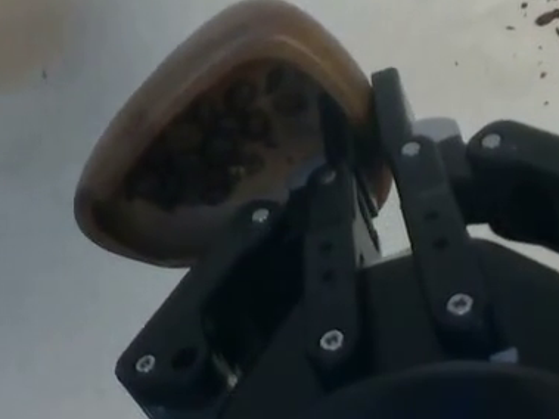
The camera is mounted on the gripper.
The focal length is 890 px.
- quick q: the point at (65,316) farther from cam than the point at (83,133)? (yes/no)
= Yes.
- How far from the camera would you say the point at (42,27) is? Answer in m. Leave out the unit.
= 0.392
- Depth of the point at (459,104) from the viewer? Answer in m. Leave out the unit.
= 0.443
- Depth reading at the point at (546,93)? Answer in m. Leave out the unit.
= 0.446
